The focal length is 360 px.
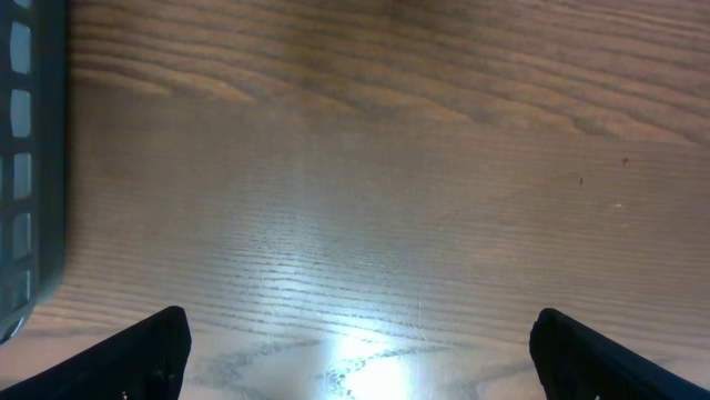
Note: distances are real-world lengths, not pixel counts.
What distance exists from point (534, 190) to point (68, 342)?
38.7 cm

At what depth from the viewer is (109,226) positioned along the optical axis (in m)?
0.271

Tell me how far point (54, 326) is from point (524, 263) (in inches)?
14.79

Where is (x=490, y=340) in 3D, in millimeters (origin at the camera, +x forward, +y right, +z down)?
(298, 110, 116)

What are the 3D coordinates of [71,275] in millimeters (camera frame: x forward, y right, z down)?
(275, -222, 57)

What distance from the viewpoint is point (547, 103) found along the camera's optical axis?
0.274 m

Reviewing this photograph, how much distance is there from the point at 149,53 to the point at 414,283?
0.262 metres

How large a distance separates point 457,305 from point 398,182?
0.365ft

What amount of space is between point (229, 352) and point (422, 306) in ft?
0.526

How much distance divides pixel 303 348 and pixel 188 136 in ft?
0.616

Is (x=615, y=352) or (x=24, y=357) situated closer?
(x=615, y=352)

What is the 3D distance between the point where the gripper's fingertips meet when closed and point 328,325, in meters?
0.207

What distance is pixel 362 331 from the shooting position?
0.292 m

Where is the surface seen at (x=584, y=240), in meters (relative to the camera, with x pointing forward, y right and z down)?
(0.290, 0.183, 0.032)

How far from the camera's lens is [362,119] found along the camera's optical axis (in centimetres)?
26.9

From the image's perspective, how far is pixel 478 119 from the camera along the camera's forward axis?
0.273 meters

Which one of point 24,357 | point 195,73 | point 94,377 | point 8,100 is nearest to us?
point 94,377

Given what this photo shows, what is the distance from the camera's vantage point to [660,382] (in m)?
0.059

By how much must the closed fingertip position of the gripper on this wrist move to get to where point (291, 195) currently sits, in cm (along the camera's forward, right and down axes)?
(17.9, -5.0, -3.8)

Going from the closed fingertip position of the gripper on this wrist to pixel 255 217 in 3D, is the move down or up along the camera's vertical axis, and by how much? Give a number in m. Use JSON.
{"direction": "up", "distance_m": 0.021}

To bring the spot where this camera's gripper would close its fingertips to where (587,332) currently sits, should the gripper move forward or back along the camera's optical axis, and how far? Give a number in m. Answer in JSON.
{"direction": "back", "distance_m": 0.018}

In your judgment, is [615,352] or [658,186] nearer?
[615,352]

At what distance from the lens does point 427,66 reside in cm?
26.6

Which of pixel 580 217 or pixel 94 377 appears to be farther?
pixel 580 217

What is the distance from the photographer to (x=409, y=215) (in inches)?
11.06

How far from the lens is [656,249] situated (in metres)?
0.294

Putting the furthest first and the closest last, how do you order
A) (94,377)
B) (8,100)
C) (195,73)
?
(195,73) → (8,100) → (94,377)
